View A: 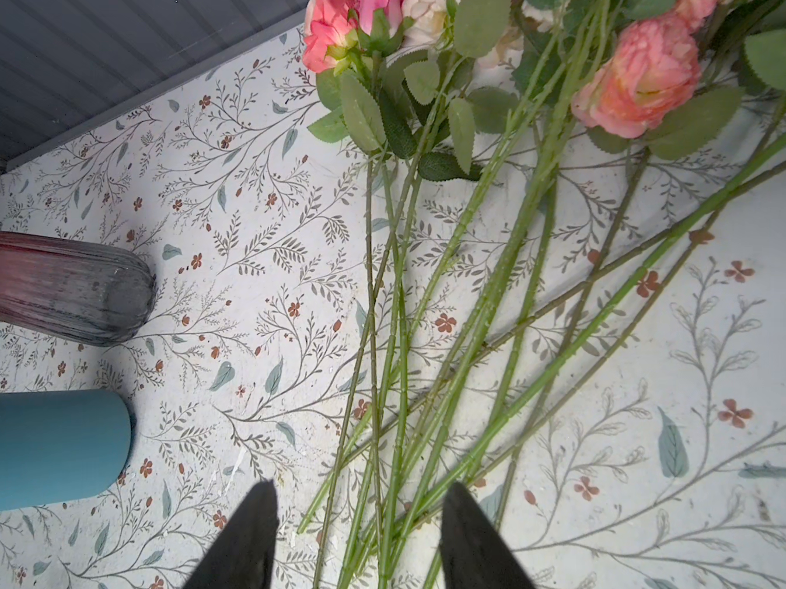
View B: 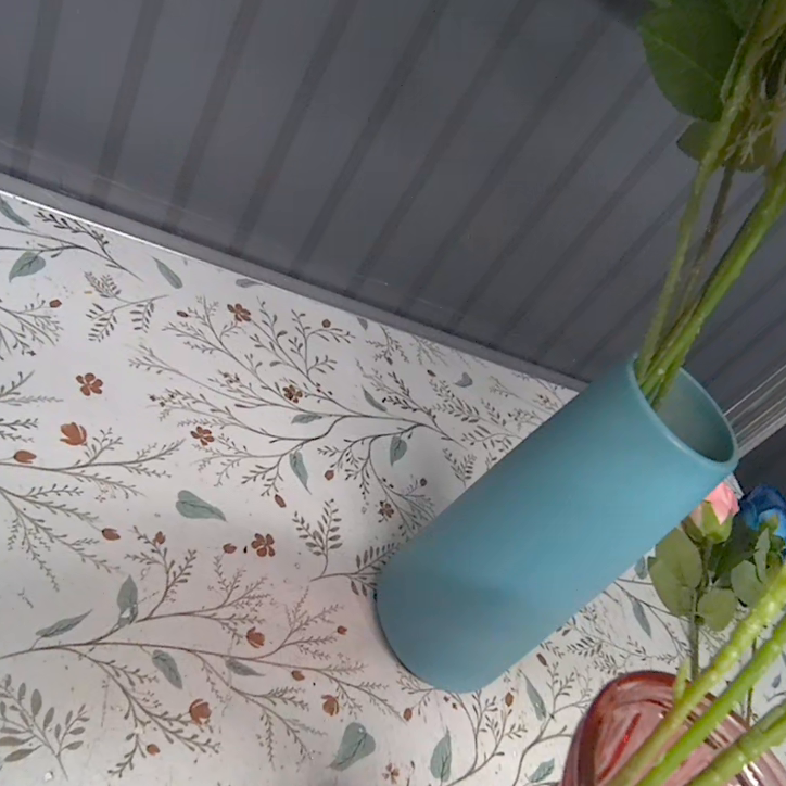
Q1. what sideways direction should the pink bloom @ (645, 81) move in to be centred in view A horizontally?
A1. left

